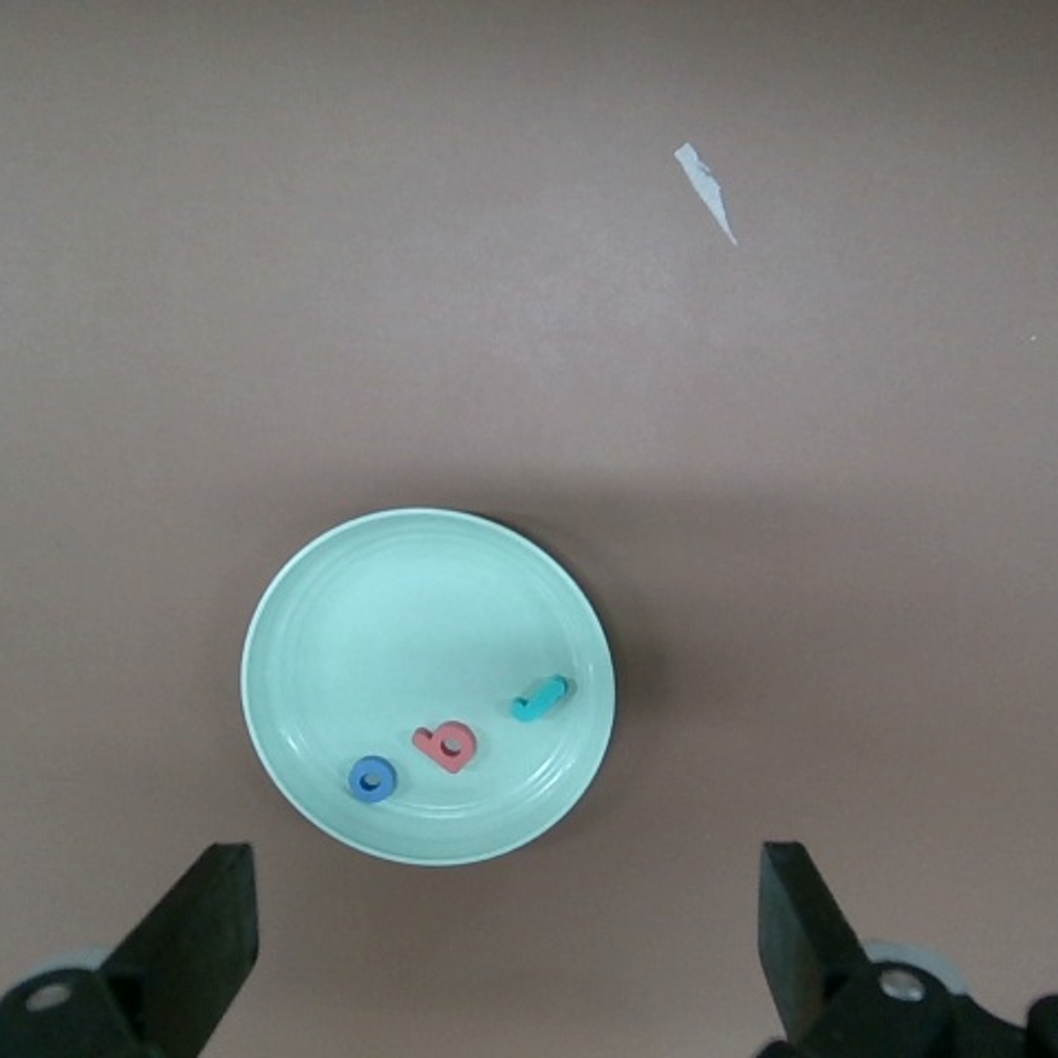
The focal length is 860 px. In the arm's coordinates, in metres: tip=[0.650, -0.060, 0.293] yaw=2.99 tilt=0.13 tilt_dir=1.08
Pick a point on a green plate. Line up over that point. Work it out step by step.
Green plate: pixel (413, 618)
Spot straight below the gripper: (568, 539)
Offset right in the image ≈ -0.085 m
Offset up in the image ≈ -0.042 m
Image right, in the arm's axes = (cos(yaw), sin(yaw)) = (cos(2.99), sin(2.99)) = (-0.989, 0.151)
Image up, in the arm's axes = (-sin(yaw), cos(yaw)) = (-0.151, -0.989)
Move = offset right * image right + offset up * image up = -0.085 * (-0.989, 0.151) + (-0.042) * (-0.151, -0.989) = (0.090, 0.029) m
Goal = tip + move = (0.650, -0.060) + (0.090, 0.029) = (0.740, -0.031) m
Distance to move = sqrt(0.090^2 + 0.029^2) = 0.095 m
Lined up before the move (within 0.02 m)? 0.095 >= 0.02, so no
